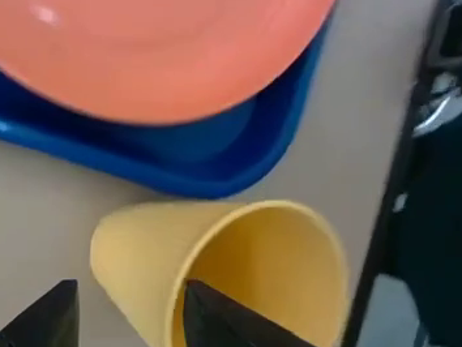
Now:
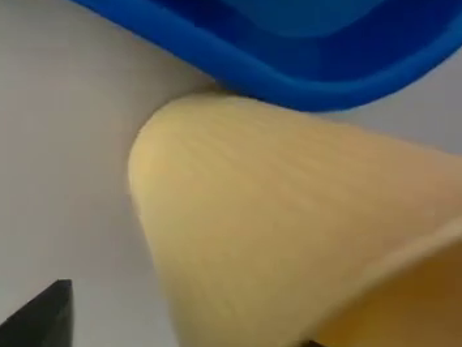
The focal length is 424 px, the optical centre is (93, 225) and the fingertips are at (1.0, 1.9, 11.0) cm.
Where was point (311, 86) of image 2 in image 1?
[209, 184]
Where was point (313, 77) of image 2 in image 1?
[210, 179]
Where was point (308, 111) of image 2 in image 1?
[213, 197]
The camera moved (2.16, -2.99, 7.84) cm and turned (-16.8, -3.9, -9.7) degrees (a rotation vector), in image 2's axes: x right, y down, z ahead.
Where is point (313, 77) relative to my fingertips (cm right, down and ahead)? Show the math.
Same point in image 1: (210, 179)
Lens distortion: too large to triangulate
Estimated depth ≈ 12.5 cm
Right of the camera = (x - centre x) × depth / focal length = (313 - 93) × 12.5 / 424 = 6.5 cm
Down from the camera = (y - centre y) × depth / focal length = (77 - 225) × 12.5 / 424 = -4.4 cm
Offset = (right, down, depth) - fingertips = (6.5, -4.4, 12.5) - (1.0, 1.9, 11.0) = (5.5, -6.3, 1.5) cm
Between the fingers? no
